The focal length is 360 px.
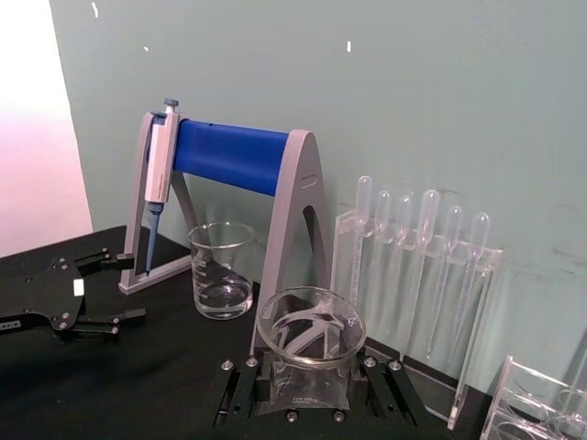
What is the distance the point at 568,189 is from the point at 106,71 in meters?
0.818

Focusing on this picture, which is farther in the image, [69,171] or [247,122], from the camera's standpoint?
[69,171]

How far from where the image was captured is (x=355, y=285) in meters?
0.416

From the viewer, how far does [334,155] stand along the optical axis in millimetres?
448

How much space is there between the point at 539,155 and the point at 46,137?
3.350 ft

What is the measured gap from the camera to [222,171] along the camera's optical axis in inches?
16.96

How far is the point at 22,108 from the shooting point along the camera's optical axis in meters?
0.840

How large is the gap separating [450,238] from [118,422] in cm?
36.8

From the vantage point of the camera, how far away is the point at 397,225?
14.22 inches

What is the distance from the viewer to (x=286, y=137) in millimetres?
377

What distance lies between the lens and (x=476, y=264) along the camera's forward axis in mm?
310

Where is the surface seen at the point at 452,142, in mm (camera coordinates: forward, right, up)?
(354, 159, 77)

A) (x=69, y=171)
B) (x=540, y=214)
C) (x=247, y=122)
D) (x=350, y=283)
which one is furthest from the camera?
(x=69, y=171)

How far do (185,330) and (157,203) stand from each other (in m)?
0.173

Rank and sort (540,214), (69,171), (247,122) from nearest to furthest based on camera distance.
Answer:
(540,214), (247,122), (69,171)

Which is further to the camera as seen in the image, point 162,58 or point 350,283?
point 162,58

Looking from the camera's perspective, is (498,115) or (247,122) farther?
(247,122)

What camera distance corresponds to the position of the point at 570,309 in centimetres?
32.6

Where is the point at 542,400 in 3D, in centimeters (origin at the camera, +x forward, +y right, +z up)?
(35.1, 24.7, -17.7)

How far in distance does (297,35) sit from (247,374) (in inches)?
16.25

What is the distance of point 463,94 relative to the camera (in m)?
0.335

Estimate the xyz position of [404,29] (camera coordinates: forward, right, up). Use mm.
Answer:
(355, 112, 189)

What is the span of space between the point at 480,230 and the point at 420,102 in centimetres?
14.0
